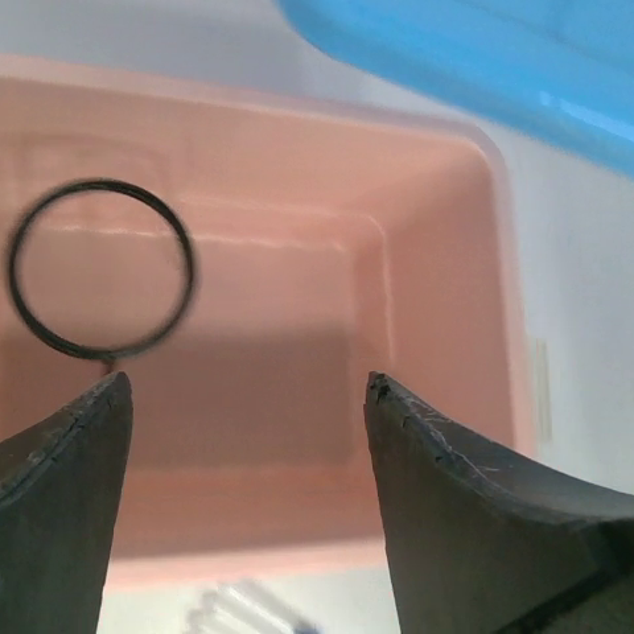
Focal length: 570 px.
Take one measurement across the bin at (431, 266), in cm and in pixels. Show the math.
Physical size ≈ 20.9 cm
Edges: (173, 580), (231, 89)
Size in pixels = √((231 − 173)² + (580 − 89)²) = 494 px
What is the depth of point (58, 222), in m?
0.362
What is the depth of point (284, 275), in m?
0.406
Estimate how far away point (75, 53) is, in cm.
39.3
